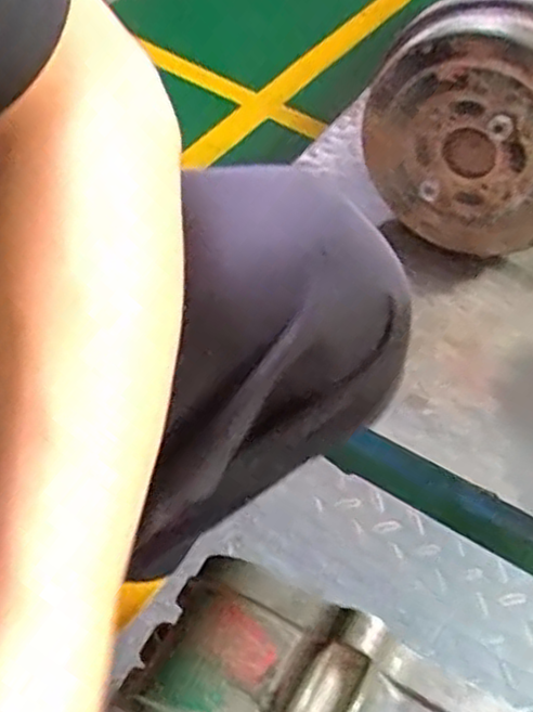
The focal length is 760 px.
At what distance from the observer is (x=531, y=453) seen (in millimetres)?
742

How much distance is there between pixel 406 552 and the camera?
654 mm

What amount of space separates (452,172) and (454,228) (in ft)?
0.206

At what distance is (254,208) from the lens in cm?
32.6

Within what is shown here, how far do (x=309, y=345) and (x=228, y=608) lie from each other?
13.0 cm

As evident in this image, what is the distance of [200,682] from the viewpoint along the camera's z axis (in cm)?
31.9

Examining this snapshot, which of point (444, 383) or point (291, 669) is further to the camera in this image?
point (444, 383)

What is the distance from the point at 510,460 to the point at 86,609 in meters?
0.603

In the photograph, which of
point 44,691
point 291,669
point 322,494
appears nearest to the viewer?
point 44,691

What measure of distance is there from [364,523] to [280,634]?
0.342 m

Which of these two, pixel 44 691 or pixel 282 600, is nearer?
pixel 44 691

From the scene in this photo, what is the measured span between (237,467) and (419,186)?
1.966 ft

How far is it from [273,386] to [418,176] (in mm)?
591

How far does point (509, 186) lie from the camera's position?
798mm

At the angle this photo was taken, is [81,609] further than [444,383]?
No

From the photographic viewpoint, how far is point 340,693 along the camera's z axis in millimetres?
319

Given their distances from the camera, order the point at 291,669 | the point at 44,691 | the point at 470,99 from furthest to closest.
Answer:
the point at 470,99 → the point at 291,669 → the point at 44,691

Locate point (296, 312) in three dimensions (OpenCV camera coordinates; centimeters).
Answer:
(1.1, -1.6, 29.9)

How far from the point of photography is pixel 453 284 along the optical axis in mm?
879

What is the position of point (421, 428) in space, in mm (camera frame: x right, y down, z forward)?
(146, 70, 734)

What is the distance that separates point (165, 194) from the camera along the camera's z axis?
0.278m

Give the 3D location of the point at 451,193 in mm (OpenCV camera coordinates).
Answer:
(193, -170, 841)

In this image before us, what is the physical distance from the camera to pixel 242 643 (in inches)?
12.95
